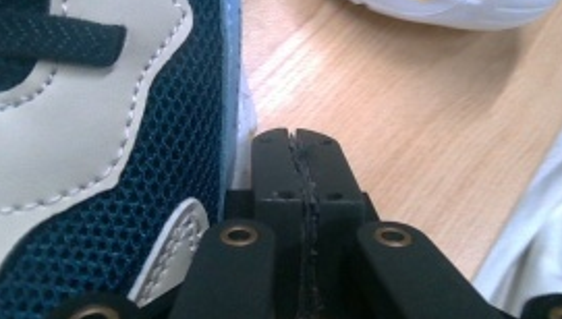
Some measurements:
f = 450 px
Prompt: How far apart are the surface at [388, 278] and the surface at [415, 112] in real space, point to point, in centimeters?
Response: 9.3 centimeters

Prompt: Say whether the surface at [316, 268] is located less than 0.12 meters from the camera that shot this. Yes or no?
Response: Yes

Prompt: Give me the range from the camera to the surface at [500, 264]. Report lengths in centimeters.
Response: 19.3 centimeters

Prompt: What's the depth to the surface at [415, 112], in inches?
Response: 5.9 inches

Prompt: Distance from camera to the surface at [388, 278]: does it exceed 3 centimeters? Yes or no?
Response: Yes

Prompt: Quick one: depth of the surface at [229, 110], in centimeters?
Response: 8.6 centimeters

